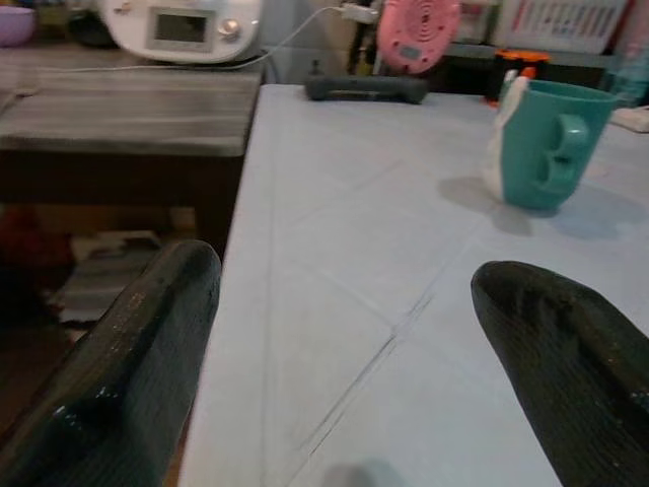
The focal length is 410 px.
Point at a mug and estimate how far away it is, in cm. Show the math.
Position in the image: (551, 124)
Edges: (496, 134), (590, 155)
Apparent size = sqrt((590 - 496)^2 + (155 - 134)^2) = 96 px
Physical size: about 7.2 cm
Distance from the camera = focal length * physical size / apparent size = 410 * 7.2 / 96 = 30.8 cm
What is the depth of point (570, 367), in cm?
6.9
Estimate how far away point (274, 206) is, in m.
0.320
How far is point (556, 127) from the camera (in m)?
0.293
